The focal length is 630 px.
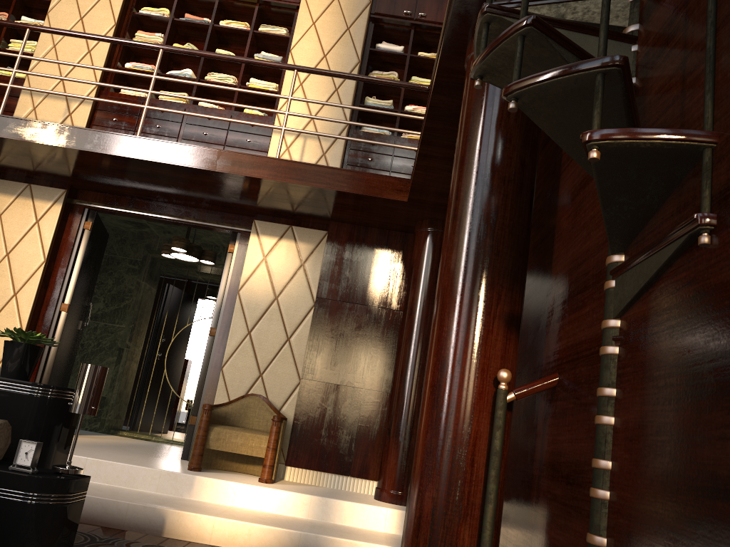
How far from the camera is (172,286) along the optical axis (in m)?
6.76

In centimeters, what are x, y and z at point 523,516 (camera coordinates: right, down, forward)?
(52, 80, 208)

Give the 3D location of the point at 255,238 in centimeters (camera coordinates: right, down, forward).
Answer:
(-85, -27, 491)

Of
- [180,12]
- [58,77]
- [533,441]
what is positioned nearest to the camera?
[533,441]

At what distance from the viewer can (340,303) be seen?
15.4ft

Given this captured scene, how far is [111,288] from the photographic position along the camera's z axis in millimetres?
6420

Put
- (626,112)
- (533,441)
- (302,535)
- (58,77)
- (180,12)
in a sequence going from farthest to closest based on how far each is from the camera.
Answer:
(180,12) > (58,77) > (302,535) > (533,441) > (626,112)

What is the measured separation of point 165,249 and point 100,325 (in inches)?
47.7

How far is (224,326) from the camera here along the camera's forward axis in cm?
487

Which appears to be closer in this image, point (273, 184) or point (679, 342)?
point (679, 342)

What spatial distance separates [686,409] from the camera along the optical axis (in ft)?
3.80

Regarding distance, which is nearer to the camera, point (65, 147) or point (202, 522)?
point (202, 522)

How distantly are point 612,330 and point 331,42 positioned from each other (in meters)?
4.43

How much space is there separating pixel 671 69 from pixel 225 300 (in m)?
3.97

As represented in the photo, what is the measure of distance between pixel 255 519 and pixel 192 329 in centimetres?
355

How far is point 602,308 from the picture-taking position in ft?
5.45

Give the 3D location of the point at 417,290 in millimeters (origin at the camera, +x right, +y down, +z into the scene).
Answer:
(362, 116, 4367)

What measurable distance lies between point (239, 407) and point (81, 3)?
371 centimetres

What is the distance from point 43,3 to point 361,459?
4797 mm

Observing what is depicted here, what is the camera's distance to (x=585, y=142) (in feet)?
4.18

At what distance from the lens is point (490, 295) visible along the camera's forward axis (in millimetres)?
2089

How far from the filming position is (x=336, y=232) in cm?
483

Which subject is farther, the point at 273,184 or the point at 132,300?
the point at 132,300
